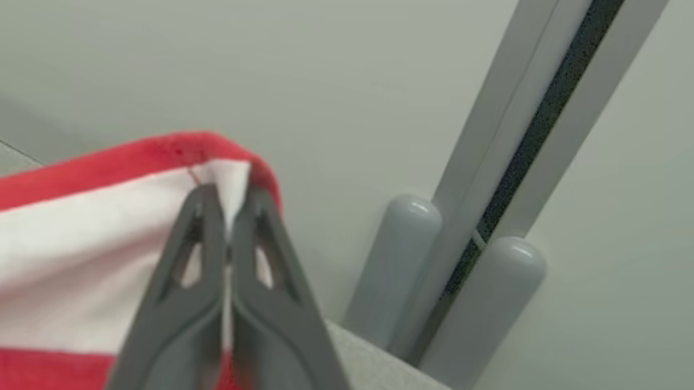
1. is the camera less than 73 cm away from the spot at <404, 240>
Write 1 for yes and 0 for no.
1
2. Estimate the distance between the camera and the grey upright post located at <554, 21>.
39.2 cm.
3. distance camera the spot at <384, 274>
49.6 cm.
